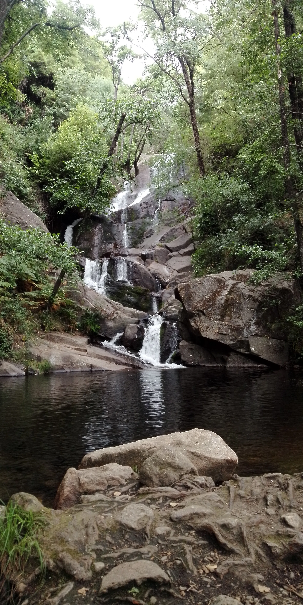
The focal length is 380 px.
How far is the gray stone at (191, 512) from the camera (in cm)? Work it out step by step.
Endpoints: (170, 517), (210, 509)
True size ≈ 32.3 cm
Apparent size = √((210 − 170)² + (517 − 509)²) = 41 px
Distance from the camera = focal length × true size ÷ apparent size = 380 × 32.3 ÷ 41 = 299.4 cm
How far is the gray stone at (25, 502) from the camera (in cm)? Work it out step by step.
Endpoints: (13, 494), (43, 510)
True size ≈ 27.0 cm
Apparent size = √((43 − 13)² + (510 − 494)²) = 34 px
Distance from the camera = focal length × true size ÷ apparent size = 380 × 27.0 ÷ 34 = 301.8 cm
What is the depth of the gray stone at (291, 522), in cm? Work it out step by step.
Endpoints: (284, 514), (299, 528)
True size ≈ 16.2 cm
Apparent size = √((299 − 284)² + (528 − 514)²) = 21 px
Distance from the camera = focal length × true size ÷ apparent size = 380 × 16.2 ÷ 21 = 293.1 cm
